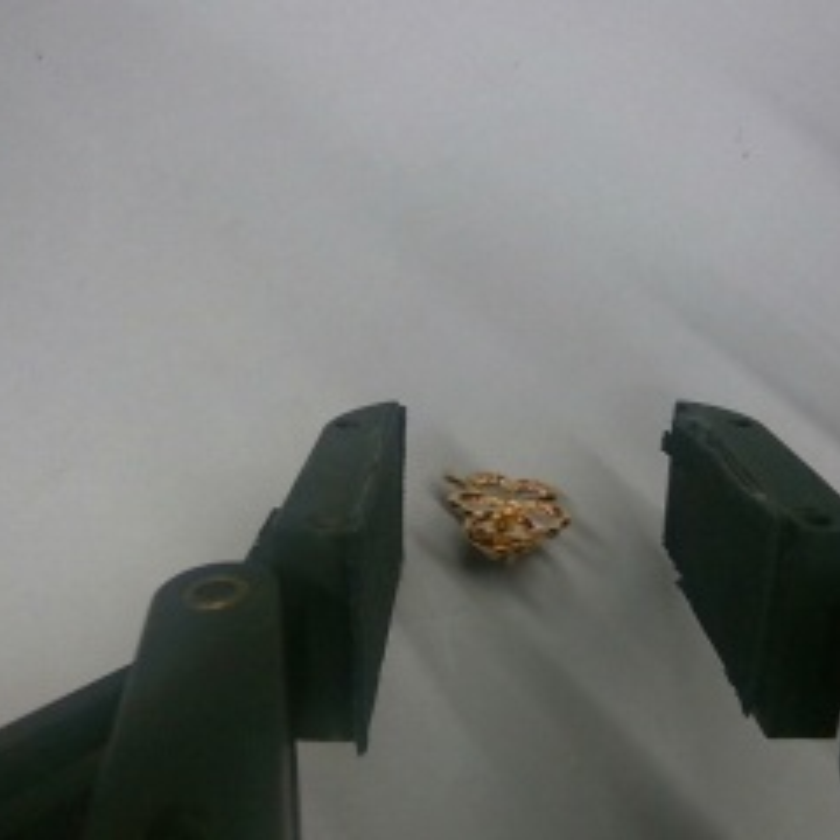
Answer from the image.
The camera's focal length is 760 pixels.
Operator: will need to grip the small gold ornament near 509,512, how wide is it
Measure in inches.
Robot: 0.6 inches
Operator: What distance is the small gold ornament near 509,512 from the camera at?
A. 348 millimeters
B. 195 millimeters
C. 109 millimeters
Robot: C
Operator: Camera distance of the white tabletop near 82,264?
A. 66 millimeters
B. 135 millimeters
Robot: B
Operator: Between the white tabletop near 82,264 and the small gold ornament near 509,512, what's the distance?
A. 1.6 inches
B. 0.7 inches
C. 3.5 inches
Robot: C
